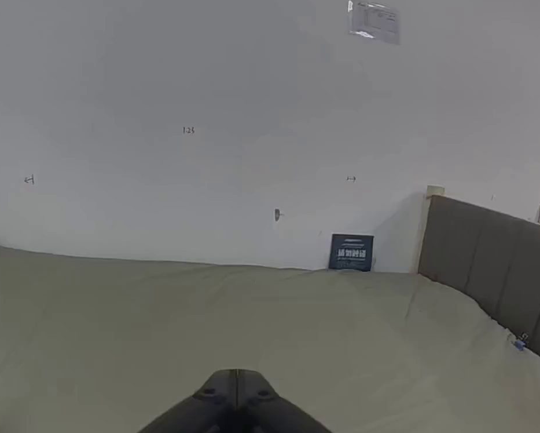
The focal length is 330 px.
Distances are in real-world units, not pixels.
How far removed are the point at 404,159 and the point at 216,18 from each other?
34.66 inches

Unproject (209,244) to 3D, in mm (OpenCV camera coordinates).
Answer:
(-218, 101, 1179)

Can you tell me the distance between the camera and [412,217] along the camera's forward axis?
1.272 meters

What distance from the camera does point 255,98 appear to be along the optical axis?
1.112 meters

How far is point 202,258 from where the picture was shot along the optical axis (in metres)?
1.182

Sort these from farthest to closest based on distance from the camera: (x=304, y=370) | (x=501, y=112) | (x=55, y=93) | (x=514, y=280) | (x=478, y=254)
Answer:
(x=501, y=112), (x=55, y=93), (x=478, y=254), (x=514, y=280), (x=304, y=370)

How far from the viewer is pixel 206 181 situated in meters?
1.140

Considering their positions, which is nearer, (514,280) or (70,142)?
(514,280)

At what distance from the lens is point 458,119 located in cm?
122.5

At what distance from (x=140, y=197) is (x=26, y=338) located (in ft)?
2.239

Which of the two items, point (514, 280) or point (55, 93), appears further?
point (55, 93)

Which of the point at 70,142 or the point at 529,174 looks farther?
the point at 529,174

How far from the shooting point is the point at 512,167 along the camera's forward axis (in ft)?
4.285

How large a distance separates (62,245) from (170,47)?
84.4 cm

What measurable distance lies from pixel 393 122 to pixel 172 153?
83.3 centimetres

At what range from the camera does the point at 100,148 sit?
106.4 cm

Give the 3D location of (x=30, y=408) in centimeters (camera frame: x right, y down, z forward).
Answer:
(-35.7, 29.0, 34.9)

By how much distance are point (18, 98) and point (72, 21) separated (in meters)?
0.362

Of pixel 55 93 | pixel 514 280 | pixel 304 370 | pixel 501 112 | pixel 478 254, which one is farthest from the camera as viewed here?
pixel 501 112

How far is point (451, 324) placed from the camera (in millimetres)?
736

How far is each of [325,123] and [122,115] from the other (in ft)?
2.384

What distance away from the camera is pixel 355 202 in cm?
122.8

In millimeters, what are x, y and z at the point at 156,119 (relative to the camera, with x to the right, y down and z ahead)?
(-392, -345, 1077)
